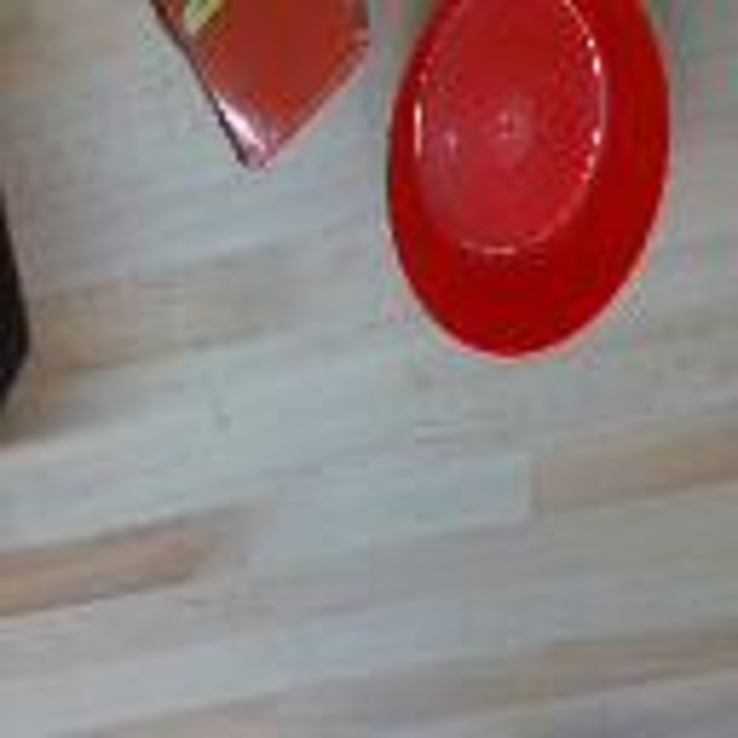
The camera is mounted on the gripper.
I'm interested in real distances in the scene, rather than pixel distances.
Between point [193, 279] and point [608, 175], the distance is 19.9 cm.
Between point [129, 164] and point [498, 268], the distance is 17.5 cm.
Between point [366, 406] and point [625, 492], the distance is 15.4 cm.
